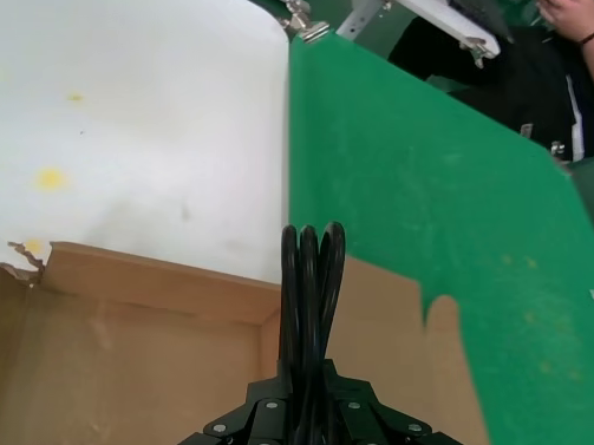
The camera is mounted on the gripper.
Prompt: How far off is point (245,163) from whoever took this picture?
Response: 46.6 centimetres

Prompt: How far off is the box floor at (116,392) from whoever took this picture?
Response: 29.9 centimetres

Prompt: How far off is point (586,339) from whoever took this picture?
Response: 61.3 centimetres

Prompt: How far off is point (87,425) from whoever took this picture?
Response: 28.2 centimetres

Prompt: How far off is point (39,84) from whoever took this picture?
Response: 38.5 centimetres

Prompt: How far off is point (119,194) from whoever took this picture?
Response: 37.5 centimetres

